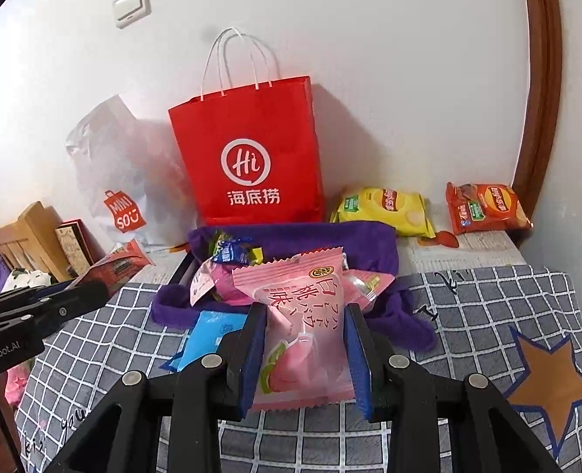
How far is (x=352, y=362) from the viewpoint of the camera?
8.8 centimetres

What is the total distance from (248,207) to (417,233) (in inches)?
11.90

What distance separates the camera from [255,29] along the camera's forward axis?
1.178ft

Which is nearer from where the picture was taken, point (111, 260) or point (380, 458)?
point (111, 260)

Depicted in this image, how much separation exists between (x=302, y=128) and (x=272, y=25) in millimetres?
208

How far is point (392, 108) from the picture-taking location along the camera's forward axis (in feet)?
1.404

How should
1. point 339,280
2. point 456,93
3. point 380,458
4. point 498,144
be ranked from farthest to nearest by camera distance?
1. point 498,144
2. point 456,93
3. point 380,458
4. point 339,280

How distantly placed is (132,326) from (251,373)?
1.224 feet

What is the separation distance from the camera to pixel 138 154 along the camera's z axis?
1.351 ft

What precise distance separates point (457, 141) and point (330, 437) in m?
0.541

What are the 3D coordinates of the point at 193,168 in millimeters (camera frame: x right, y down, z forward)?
(-171, -119, 440)

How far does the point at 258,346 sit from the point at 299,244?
1.221 feet

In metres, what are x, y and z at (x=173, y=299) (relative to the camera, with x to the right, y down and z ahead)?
(-0.178, 0.095, 0.373)

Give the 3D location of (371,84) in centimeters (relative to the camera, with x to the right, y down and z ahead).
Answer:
(13.9, -27.0, 40.5)

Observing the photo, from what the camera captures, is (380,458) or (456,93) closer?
(380,458)

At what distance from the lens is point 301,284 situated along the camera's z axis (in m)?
0.116

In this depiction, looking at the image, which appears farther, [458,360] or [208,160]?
[208,160]

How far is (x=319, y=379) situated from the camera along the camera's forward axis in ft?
0.293

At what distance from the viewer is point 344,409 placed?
9.29 inches

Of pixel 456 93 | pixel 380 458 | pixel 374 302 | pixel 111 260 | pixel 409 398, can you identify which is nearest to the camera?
pixel 409 398

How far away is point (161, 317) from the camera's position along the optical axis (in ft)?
1.144

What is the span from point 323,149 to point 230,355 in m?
0.471

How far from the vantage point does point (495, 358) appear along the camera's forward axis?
23.0 centimetres
